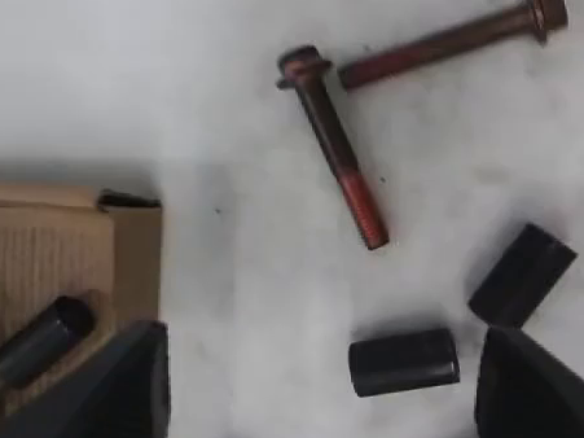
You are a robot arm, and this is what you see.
The spot at (412, 145) and the spot at (25, 157) differ in depth, and the closer of them is the spot at (412, 145).
The cardboard box @ (136, 241) and the spot at (27, 428) differ in depth, and the closer of them is the spot at (27, 428).
The spot at (579, 399) and the spot at (23, 53) differ in depth, and the closer of them is the spot at (579, 399).
The spot at (540, 66) sits 8.5 in from the camera.
